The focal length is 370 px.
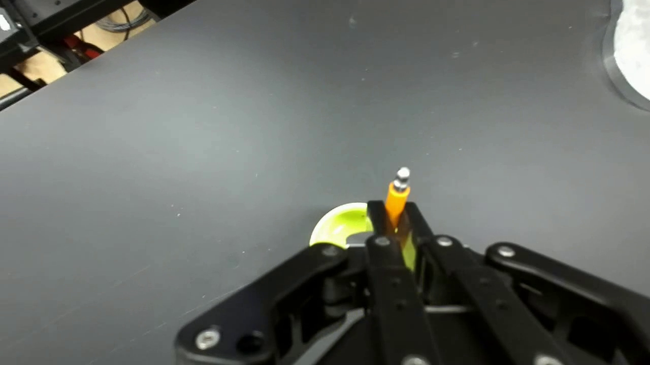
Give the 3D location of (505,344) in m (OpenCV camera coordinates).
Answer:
(0.036, 0.033, 0.076)

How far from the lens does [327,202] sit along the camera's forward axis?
1.406 ft

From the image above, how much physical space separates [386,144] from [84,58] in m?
0.423

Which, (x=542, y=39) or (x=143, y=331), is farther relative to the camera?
(x=542, y=39)

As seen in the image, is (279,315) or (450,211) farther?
(450,211)

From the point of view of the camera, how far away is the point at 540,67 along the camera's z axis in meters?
0.447

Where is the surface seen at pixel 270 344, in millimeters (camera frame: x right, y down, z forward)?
(-13, 37, 86)

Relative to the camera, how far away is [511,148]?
1.435ft

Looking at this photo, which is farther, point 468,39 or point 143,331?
point 468,39

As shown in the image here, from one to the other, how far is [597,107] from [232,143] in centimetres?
43.4

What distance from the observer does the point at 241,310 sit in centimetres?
9.3

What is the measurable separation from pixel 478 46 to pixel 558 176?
0.181 m

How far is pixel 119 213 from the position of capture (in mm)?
424

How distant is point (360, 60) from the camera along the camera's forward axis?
44.3 centimetres

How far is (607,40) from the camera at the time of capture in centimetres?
44.6

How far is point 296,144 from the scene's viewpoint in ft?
1.422

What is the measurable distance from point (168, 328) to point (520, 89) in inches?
19.32
